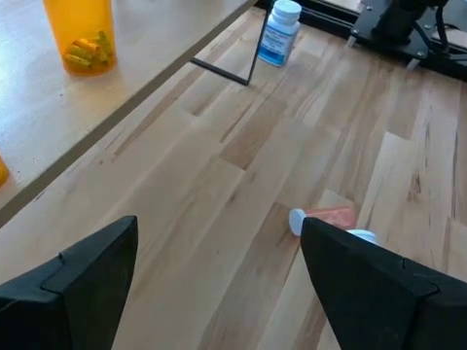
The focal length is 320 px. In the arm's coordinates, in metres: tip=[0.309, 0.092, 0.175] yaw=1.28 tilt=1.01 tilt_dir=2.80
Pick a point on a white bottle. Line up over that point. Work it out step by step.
White bottle: at (283, 24)
Spot straight below the gripper: (193, 340)
Offset right in the picture: about 0.122 m
Offset up in the picture: about 0.397 m
Picture right, in the arm's axes = (cos(yaw), sin(yaw)) = (cos(1.28), sin(1.28)) = (0.287, 0.958)
Picture up, in the arm's axes = (-sin(yaw), cos(yaw)) = (-0.958, 0.287)
Move = offset right * picture right + offset up * picture up = 0.122 * (0.287, 0.958) + 0.397 * (-0.958, 0.287) = (-0.345, 0.231) m
New position = tip + move = (0.309, 0.092) + (-0.345, 0.231) = (-0.036, 0.323) m
Distance to move = sqrt((-0.345)^2 + 0.231^2) = 0.415 m
Lined up before the move (within 0.02 m)? 0.415 >= 0.02, so no
